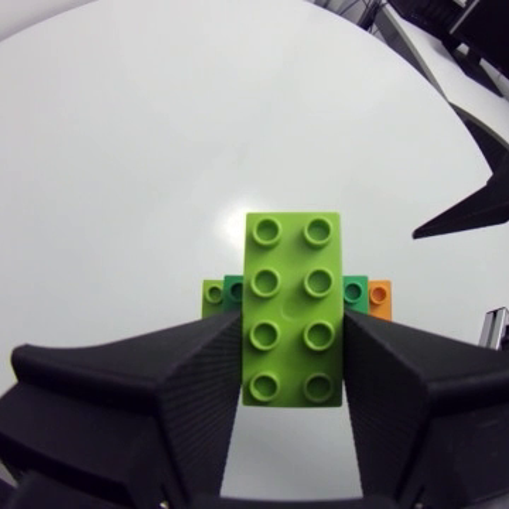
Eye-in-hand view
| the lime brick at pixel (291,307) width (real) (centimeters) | 3.0 |
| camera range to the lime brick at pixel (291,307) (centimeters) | 9.4 |
